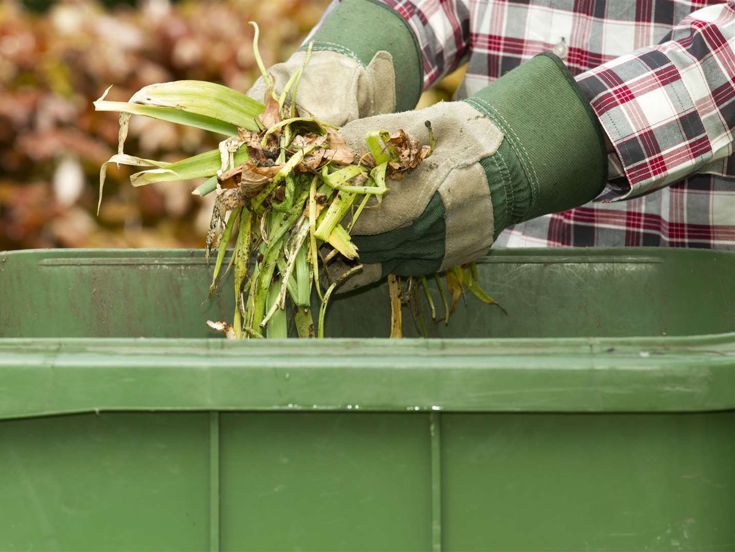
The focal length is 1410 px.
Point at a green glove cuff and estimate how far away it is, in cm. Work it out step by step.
Position in the image: (541, 142)
Edges: (536, 56), (545, 212)
Apparent span = √((545 - 536)² + (212 - 56)²) = 156 px
Physical span ≈ 10.9 cm
Depth = focal length · physical span / apparent span = 1410 · 10.9 / 156 = 98.5 cm
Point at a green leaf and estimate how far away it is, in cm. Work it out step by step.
Position in the image: (189, 168)
Edges: (131, 182), (247, 154)
Apparent span = √((247 - 131)² + (182 - 154)²) = 119 px
Physical span ≈ 8.3 cm
Depth = focal length · physical span / apparent span = 1410 · 8.3 / 119 = 98.3 cm
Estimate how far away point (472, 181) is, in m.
0.953
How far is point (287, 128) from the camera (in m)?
0.985
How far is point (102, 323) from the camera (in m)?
1.134
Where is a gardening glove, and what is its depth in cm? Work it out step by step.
Position in the image: (480, 172)
Edges: (331, 270), (585, 103)
Apparent span = √((585 - 331)² + (270 - 103)²) = 304 px
Physical span ≈ 21.0 cm
Depth = focal length · physical span / apparent span = 1410 · 21.0 / 304 = 97.4 cm
